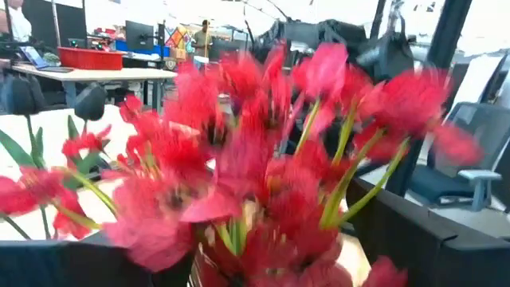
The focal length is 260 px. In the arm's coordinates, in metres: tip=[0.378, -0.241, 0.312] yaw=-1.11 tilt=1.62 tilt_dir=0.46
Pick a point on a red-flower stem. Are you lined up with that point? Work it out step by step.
Red-flower stem: at (360, 204)
Going straight down, the gripper lands: below the image
Offset right in the image ~ 0.026 m
Offset up in the image ~ -0.018 m, after correcting for the viewing angle (in raw pixels, the point is above the landing spot)
Image right, in the arm's axes = (cos(yaw), sin(yaw)) = (cos(-1.11), sin(-1.11)) = (0.445, -0.896)
Image up, in the arm's axes = (-sin(yaw), cos(yaw)) = (0.896, 0.445)
Move = offset right * image right + offset up * image up = 0.026 * (0.445, -0.896) + (-0.018) * (0.896, 0.445) = (-0.005, -0.031) m
Goal = tip + move = (0.378, -0.241) + (-0.005, -0.031) = (0.373, -0.272) m
Length of the move = sqrt((-0.005)**2 + (-0.031)**2) = 0.031 m
Lined up (within 0.02 m)? 0.031 >= 0.02, so no
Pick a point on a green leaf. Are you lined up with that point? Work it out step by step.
Green leaf: at (21, 158)
Going straight down, the gripper lands: below the image
Offset right in the image ~ -0.248 m
Offset up in the image ~ 0.154 m
Image right, in the arm's axes = (cos(yaw), sin(yaw)) = (cos(-1.11), sin(-1.11)) = (0.445, -0.896)
Image up, in the arm's axes = (-sin(yaw), cos(yaw)) = (0.896, 0.445)
Move = offset right * image right + offset up * image up = -0.248 * (0.445, -0.896) + 0.154 * (0.896, 0.445) = (0.028, 0.291) m
Goal = tip + move = (0.378, -0.241) + (0.028, 0.291) = (0.406, 0.050) m
Length of the move = sqrt(0.028**2 + 0.291**2) = 0.292 m
Lined up (within 0.02 m)? 0.292 >= 0.02, so no
